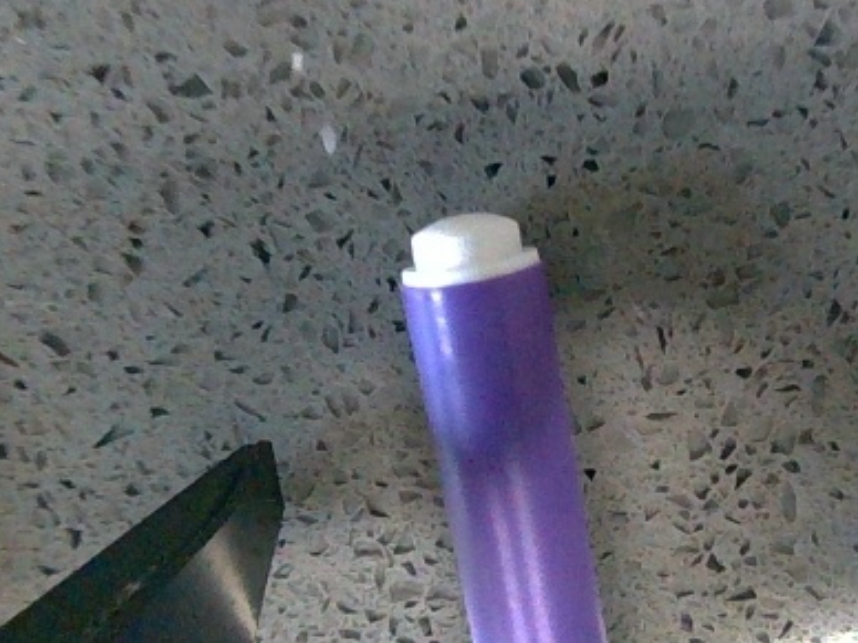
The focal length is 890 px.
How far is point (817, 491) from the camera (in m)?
0.11
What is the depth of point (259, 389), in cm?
10.3
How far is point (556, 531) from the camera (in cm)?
9.6
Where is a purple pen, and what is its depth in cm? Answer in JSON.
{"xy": [476, 288], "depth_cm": 9.0}
